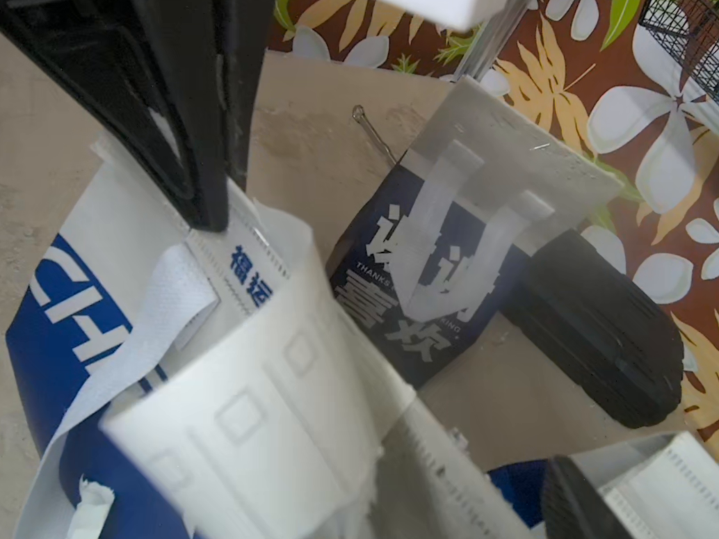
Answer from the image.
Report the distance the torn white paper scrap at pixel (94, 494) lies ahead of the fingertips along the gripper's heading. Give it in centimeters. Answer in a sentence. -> The along-axis distance from the fingertips to the torn white paper scrap at pixel (94, 494) works out to 5.4 cm.
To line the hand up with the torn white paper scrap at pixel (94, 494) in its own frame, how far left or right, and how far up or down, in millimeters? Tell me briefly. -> The gripper should go 129 mm left and 83 mm down.
